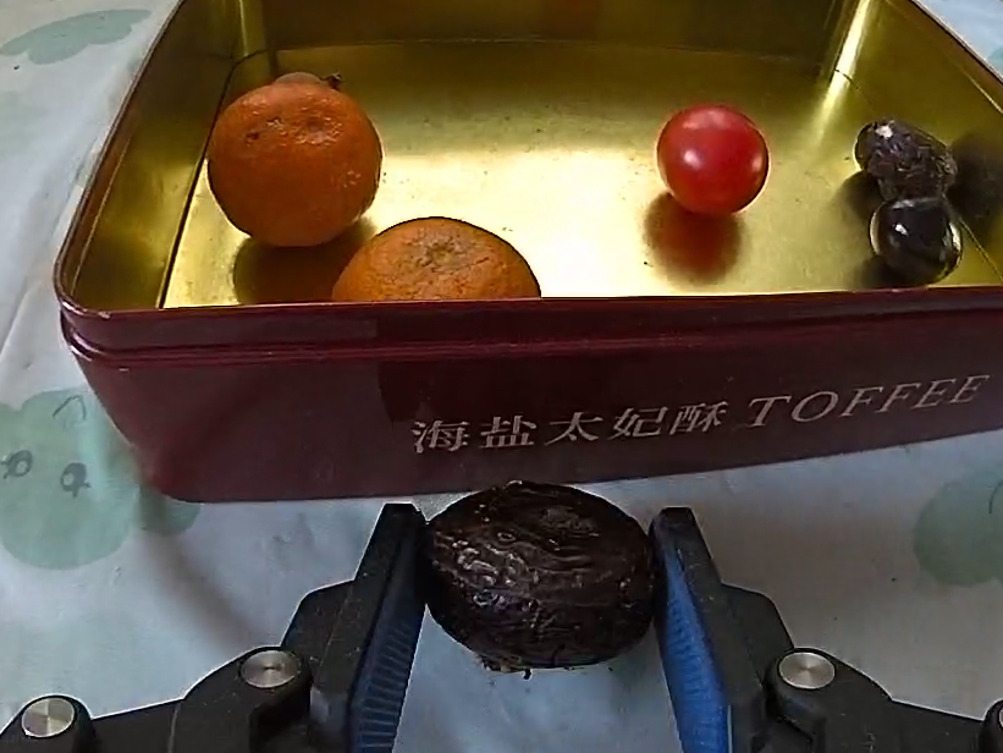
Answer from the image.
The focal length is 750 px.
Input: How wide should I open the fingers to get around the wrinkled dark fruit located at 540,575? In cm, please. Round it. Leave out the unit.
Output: 3
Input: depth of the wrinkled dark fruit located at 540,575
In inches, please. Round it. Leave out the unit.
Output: 4
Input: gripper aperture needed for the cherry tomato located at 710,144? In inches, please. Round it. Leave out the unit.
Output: 1
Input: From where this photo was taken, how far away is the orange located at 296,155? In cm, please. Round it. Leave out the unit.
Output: 16
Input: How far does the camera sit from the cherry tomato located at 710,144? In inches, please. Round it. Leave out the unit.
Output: 7
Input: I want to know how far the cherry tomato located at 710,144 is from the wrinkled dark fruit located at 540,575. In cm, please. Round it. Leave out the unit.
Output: 13
